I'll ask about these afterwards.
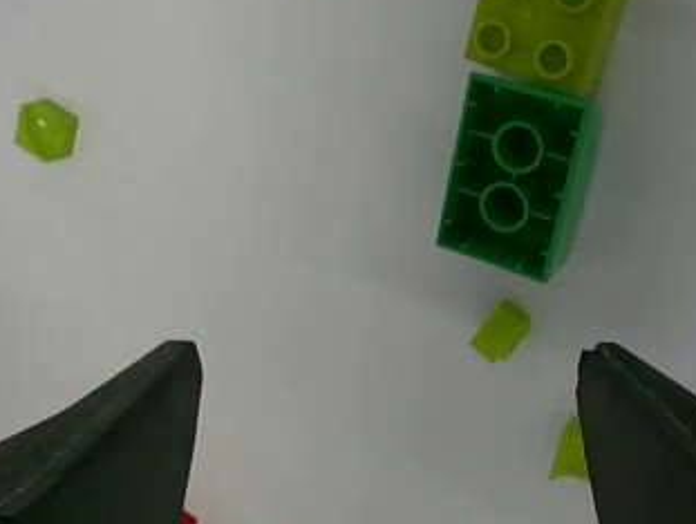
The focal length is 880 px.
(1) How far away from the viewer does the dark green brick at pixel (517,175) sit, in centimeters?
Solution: 22.1 centimetres
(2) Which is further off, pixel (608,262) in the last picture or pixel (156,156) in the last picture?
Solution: Pixel (156,156) in the last picture
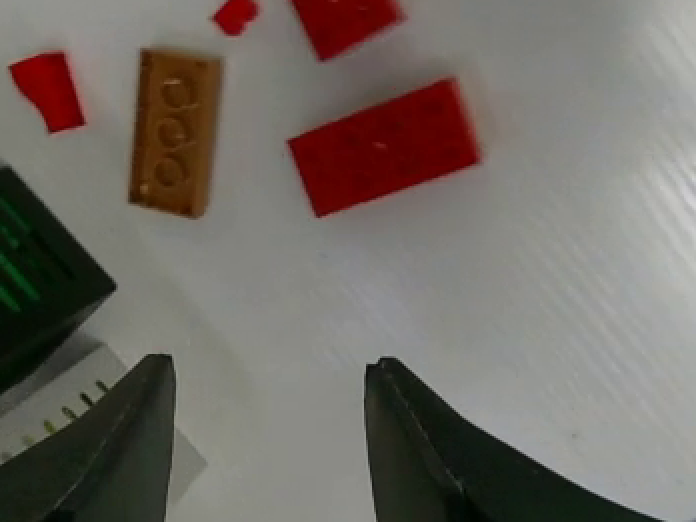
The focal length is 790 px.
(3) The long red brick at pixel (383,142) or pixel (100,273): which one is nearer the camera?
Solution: The long red brick at pixel (383,142)
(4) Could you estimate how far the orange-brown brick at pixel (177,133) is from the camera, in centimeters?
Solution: 31.0 centimetres
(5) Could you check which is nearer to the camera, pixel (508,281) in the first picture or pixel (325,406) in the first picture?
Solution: Pixel (508,281) in the first picture
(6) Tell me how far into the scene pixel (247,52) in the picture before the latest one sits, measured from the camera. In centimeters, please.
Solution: 27.2 centimetres
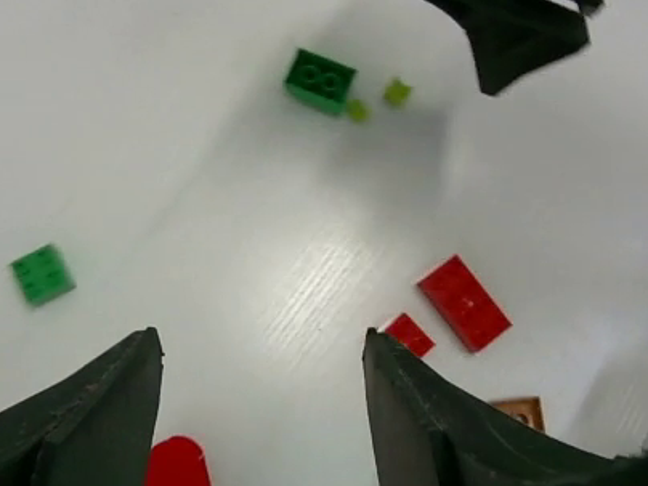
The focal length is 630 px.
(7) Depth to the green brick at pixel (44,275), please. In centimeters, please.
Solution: 41.9 centimetres
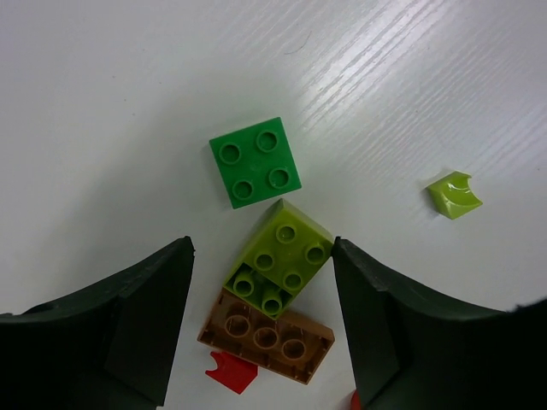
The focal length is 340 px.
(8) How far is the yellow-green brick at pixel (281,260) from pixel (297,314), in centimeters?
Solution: 4.9 centimetres
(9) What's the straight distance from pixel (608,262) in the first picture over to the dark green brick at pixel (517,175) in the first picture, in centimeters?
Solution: 3.7 centimetres
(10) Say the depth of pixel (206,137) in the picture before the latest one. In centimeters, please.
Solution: 46.9 centimetres
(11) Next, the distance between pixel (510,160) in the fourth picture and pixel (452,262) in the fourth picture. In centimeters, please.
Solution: 5.7 centimetres
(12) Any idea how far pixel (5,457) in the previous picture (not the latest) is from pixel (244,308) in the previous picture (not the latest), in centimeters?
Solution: 37.5 centimetres
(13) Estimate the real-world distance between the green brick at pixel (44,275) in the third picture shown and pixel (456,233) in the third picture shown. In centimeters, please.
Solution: 29.6 centimetres
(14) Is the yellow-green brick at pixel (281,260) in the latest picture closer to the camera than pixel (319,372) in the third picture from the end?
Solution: Yes
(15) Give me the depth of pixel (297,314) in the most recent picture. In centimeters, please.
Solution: 17.9 centimetres
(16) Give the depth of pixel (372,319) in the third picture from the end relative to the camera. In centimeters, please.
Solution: 31.8 centimetres
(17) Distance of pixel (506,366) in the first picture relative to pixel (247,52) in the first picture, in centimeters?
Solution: 12.4 centimetres
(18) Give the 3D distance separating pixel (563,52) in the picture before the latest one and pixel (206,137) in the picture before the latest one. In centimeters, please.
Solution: 24.9 centimetres
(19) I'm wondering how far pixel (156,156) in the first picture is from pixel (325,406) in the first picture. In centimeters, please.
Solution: 10.3 centimetres
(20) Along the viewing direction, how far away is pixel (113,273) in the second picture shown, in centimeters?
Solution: 34.4 centimetres
